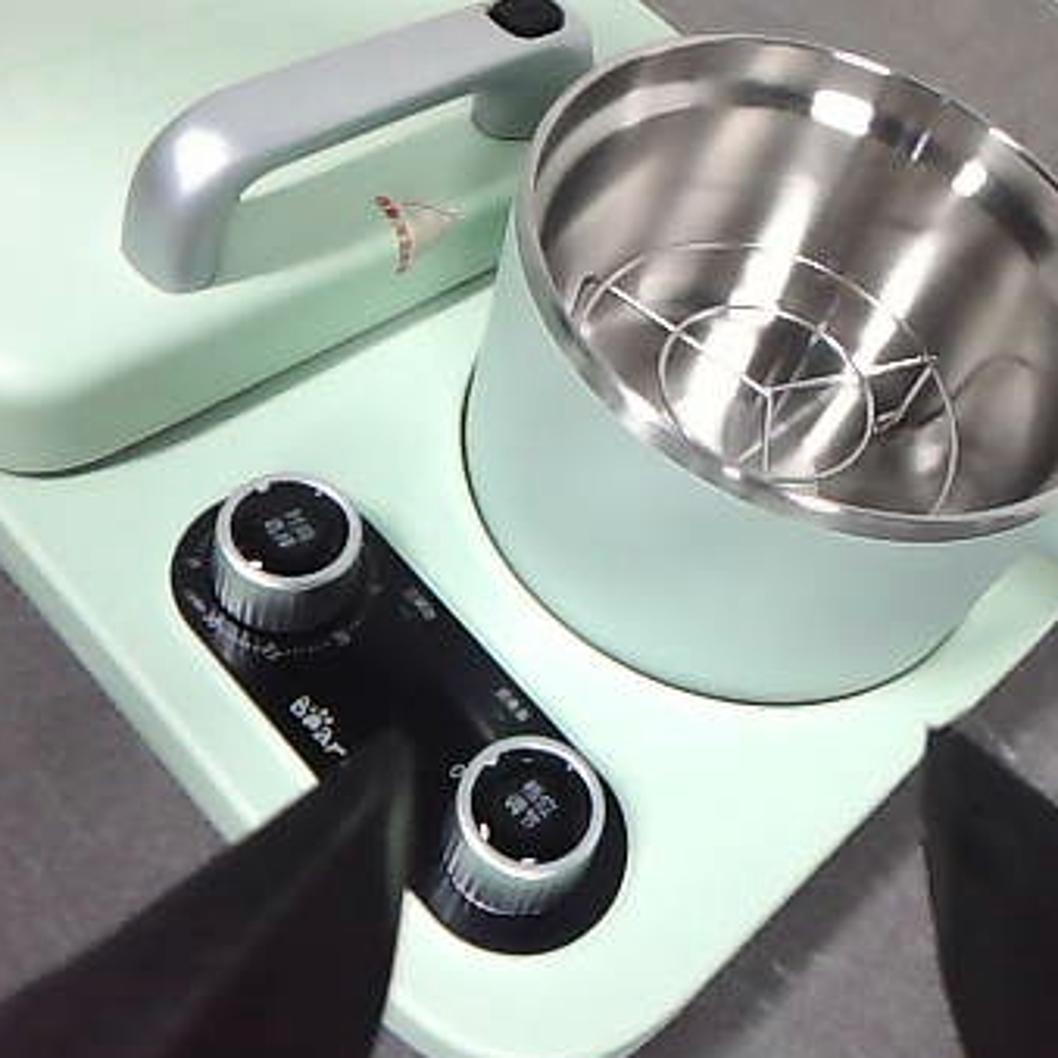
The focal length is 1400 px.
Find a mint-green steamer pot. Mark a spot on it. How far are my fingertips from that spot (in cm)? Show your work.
Where the fingertips would meet: pixel (675, 778), depth ~ 12.3 cm
Mint-green steamer pot: pixel (809, 366), depth ~ 38.5 cm
Forward = object depth - fingertip depth = 38.5 - 12.3 = 26.2 cm
Right of the fingertips ~ 3.9 cm
Down from the fingertips ~ -5.0 cm
Total distance = sqrt(forward**2 + right**2 + down**2) = sqrt(26.2**2 + 3.9**2 + (-5.0)**2) = 27.0 cm
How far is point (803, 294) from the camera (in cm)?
38.8
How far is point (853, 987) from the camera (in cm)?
37.4
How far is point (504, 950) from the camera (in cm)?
29.8
